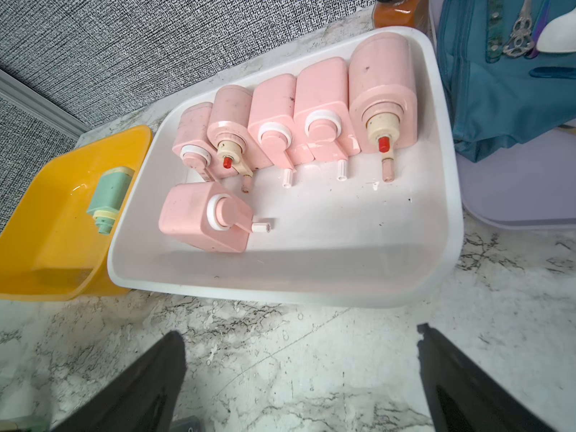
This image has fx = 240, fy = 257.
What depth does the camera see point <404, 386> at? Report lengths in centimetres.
18.1 centimeters
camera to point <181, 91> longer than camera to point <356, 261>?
Yes
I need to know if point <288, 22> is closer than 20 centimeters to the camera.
No
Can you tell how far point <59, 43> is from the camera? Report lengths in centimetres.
56.3 centimeters
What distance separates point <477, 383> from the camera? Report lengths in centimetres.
6.5 centimeters
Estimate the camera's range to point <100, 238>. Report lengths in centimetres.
45.8 centimeters
